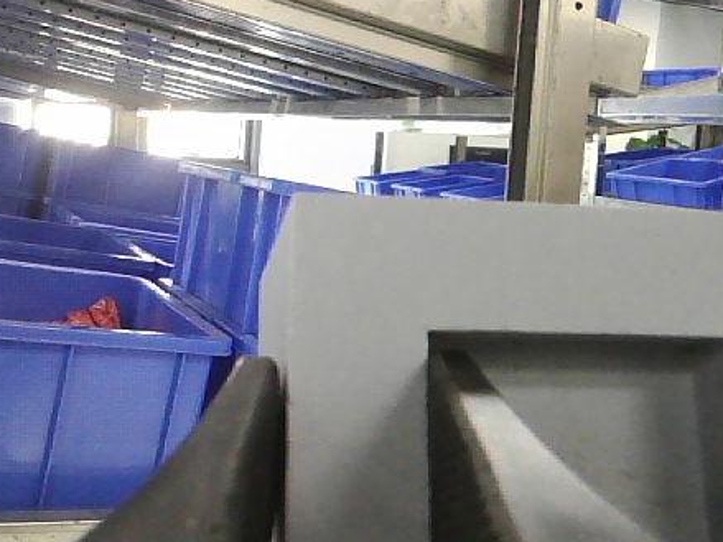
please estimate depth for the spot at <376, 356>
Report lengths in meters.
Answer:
0.114 m, roughly.
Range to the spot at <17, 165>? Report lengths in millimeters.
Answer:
The depth is 1626 mm.
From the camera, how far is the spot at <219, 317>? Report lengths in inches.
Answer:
Close to 34.5 in.
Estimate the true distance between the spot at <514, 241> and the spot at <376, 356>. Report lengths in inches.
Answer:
Somewhere around 1.0 in.
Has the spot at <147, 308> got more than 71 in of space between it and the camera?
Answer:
No
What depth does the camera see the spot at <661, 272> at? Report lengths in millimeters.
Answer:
It's 114 mm away.
